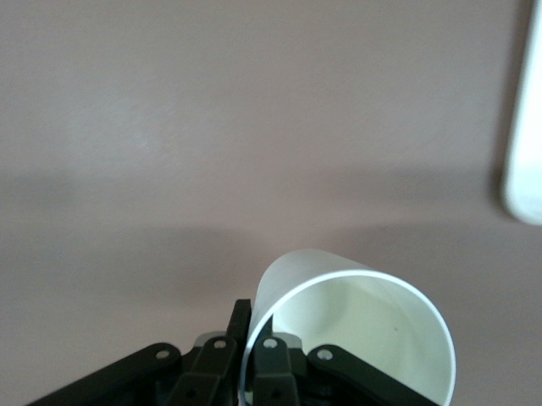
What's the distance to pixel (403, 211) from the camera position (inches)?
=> 12 in
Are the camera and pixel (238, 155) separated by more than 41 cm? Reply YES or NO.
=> NO
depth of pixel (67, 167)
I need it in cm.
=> 29 cm
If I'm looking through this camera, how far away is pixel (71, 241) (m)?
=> 0.30 m
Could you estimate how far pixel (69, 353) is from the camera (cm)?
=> 32 cm
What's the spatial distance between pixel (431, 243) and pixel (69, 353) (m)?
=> 0.37 m
